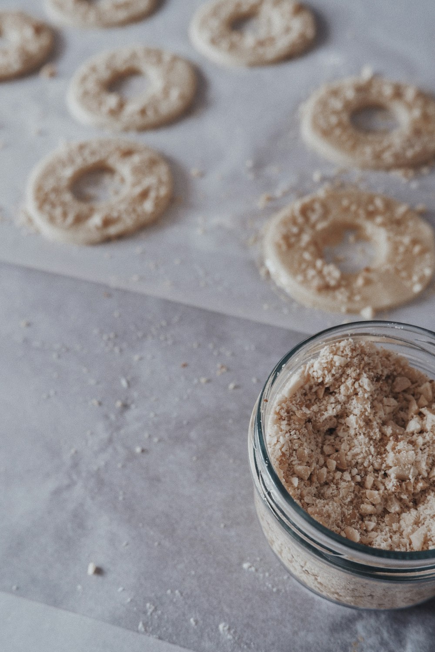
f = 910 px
Q: How far from the camera would you say the ring-shaped cookie dough @ column 98, row 214 is (mm)?
A: 415
Q: What's the range from the camera to the point at column 363, row 224 (mm)?
A: 409
Q: Does the camera see the point at column 204, row 26 at a greater distance than the point at column 254, row 551? (Y/N)
A: Y
Q: Can you tell how far the point at column 391, row 468 is from the camera (mm)?
A: 304
